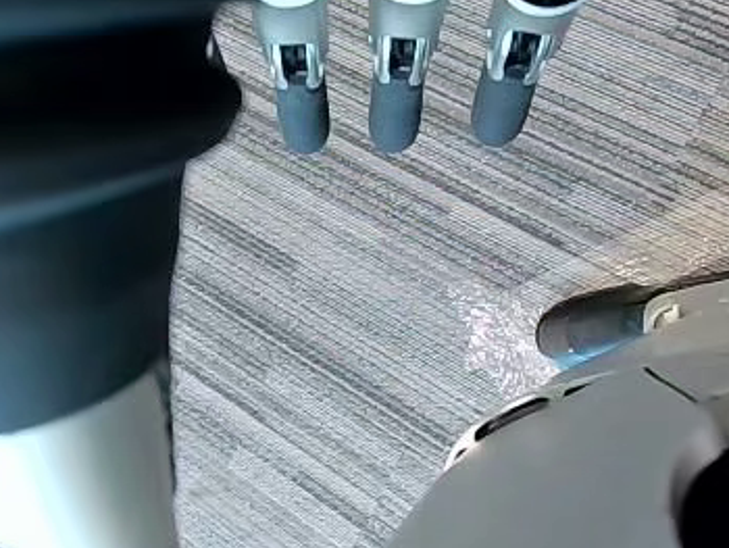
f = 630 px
Quick check: how far is the point at (9, 151) from the point at (109, 263) (centimetres)? Reply in plain English. Answer: That's roughly 1.5 cm.
Quick check: how far is the point at (190, 492) from the point at (367, 192) (centimetres)? Reply in plain English. Answer: That's roughly 38.6 cm.
Quick check: how far is the point at (269, 367) from the point at (257, 171) (centimetres)? Reply in plain English. Answer: That's roughly 20.9 cm.
